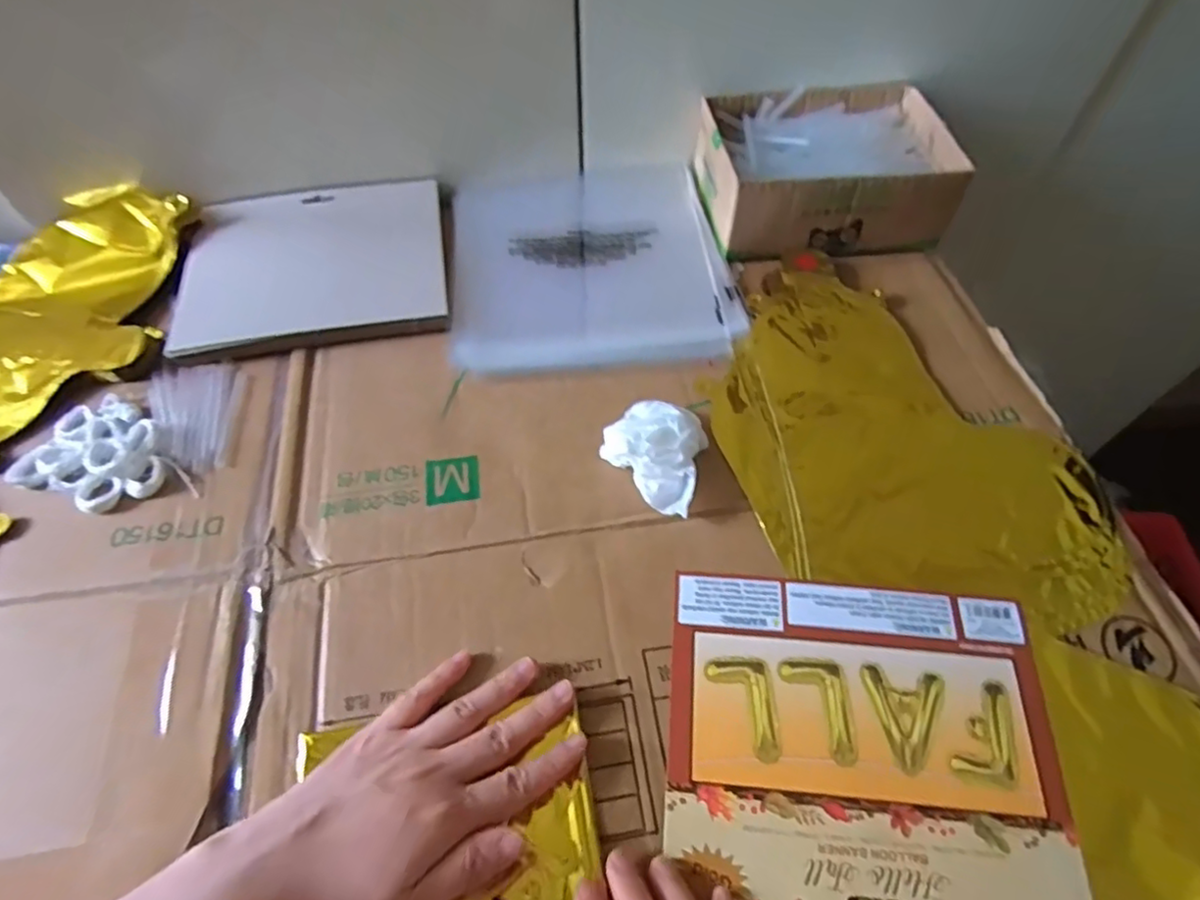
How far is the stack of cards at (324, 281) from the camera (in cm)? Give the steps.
Opposite edges: (178, 288), (445, 253)
True span ≈ 20.5 cm
Span in the image = √((445 - 178)² + (288 - 253)²) = 269 px
Focal length ≈ 650 px
Distance from the camera = focal length · true span / span in the image = 650 · 20.5 / 269 = 49.5 cm
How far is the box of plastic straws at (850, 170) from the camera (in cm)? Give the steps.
Opposite edges: (695, 184), (973, 164)
True span ≈ 22.9 cm
Span in the image = √((973 - 695)² + (184 - 164)²) = 279 px
Distance from the camera = focal length · true span / span in the image = 650 · 22.9 / 279 = 53.4 cm
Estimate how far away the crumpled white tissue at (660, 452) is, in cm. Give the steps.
Opposite edges: (682, 407), (653, 509)
True span ≈ 6.6 cm
Span in the image = √((682 - 653)² + (509 - 407)²) = 106 px
Distance from the camera = focal length · true span / span in the image = 650 · 6.6 / 106 = 40.5 cm
